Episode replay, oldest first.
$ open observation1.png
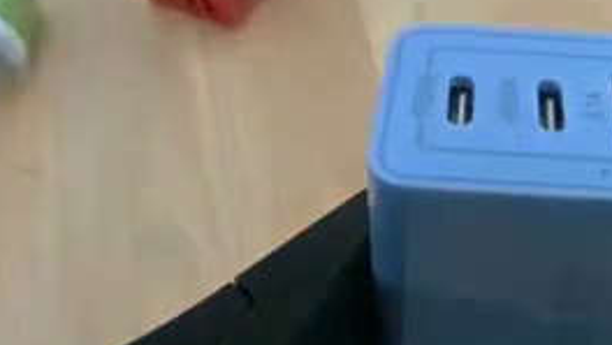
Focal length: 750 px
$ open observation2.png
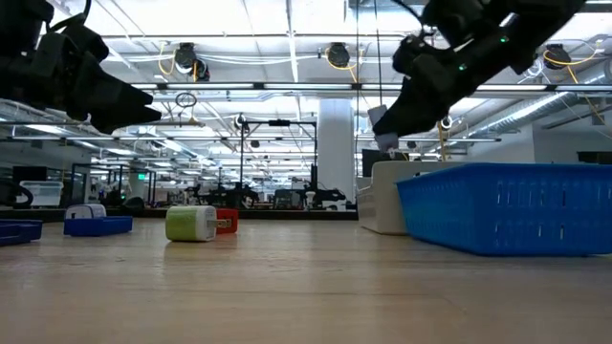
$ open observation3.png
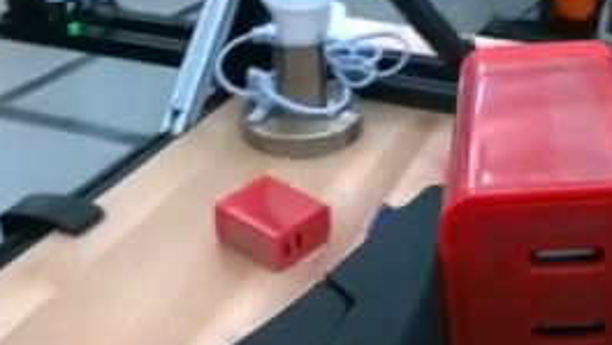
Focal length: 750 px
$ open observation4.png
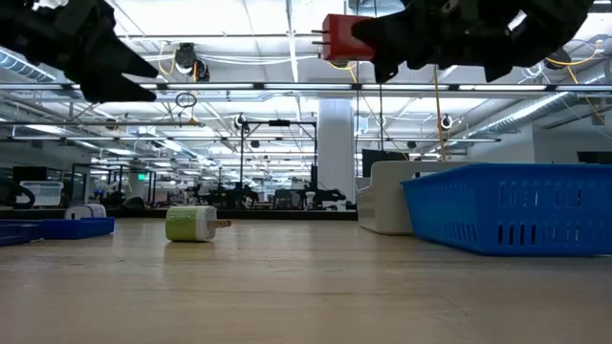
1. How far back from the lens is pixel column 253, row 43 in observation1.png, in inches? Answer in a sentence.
The distance between the lens and pixel column 253, row 43 in observation1.png is 12.4 inches.
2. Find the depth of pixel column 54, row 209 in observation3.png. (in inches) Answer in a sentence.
Pixel column 54, row 209 in observation3.png lies at roughly 20.7 inches from the camera.
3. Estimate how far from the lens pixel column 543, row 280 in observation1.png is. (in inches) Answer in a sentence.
In camera coordinates, pixel column 543, row 280 in observation1.png has a depth of 2.9 inches.
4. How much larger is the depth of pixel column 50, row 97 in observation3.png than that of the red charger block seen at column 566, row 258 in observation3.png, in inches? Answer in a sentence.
With the red charger block seen at column 566, row 258 in observation3.png set to zero depth, pixel column 50, row 97 in observation3.png sits at 101.2 inches.
